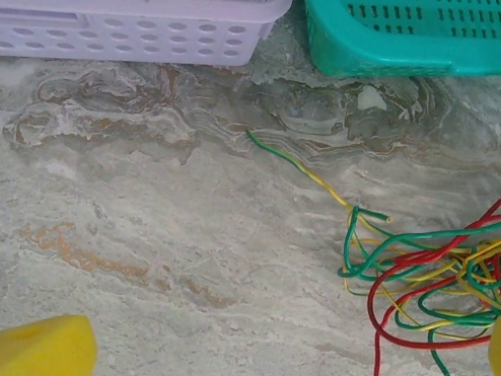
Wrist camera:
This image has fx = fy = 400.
Input: Which vertical edge of the frame is the closest one to the lilac perforated plastic basket seen at (146,3), left or right?
Output: Left
Input: Hooking the lilac perforated plastic basket seen at (146,3) and towing it rightward across the picture would take it which way, away from the centre or toward the centre?
Output: Toward the centre
